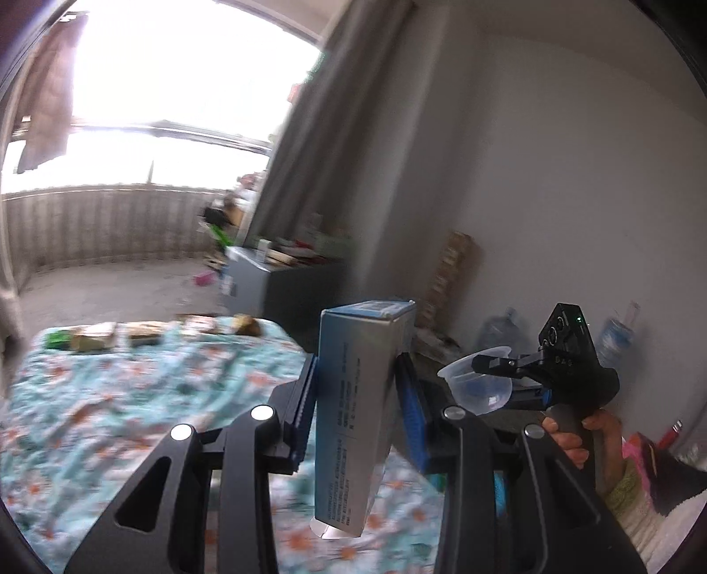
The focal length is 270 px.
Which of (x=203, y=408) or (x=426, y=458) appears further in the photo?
(x=203, y=408)

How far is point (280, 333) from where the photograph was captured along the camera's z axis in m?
0.583

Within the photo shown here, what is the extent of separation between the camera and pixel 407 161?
4.627 ft

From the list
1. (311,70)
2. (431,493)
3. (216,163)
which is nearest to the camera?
(431,493)

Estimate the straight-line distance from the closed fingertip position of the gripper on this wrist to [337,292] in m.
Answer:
1.541

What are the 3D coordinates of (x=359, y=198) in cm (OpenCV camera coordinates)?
(3.2, -61.2, 160.9)

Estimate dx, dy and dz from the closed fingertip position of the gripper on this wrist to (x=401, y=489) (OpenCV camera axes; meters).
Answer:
(0.065, 0.223, 0.163)

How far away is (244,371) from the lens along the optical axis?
1.392 ft

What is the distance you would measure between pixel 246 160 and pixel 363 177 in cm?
122.7

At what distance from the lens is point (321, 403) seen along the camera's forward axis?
0.107 m

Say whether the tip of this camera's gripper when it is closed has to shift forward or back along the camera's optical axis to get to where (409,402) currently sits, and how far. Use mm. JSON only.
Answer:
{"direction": "back", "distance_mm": 43}

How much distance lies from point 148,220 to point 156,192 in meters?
0.232

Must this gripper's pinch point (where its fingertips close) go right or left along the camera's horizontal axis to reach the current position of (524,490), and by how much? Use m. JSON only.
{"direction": "right", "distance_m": 0.047}

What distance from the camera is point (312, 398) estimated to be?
0.098 m

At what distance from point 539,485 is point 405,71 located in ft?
6.356

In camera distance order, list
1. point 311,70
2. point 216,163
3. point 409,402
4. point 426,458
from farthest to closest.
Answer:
point 216,163 > point 311,70 > point 409,402 > point 426,458

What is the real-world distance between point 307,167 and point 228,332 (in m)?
1.186

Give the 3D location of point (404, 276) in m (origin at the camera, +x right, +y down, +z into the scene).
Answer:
(0.372, -0.152, 1.950)

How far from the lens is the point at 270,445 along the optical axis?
0.069 metres

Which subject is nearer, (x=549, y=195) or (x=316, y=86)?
(x=316, y=86)

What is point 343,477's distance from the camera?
106 millimetres

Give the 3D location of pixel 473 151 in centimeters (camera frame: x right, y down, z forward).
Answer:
(87.8, -107.5, 165.3)

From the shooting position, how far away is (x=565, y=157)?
1.260 meters

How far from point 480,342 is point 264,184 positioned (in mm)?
1605

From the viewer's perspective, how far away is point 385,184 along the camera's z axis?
1484 millimetres

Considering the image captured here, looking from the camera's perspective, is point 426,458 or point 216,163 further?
point 216,163

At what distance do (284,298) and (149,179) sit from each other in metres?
1.540
